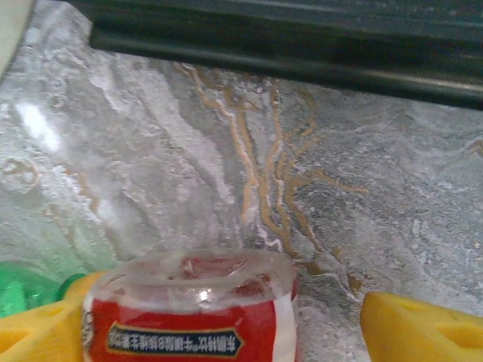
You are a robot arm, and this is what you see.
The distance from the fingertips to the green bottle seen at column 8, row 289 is 3.2 inches.
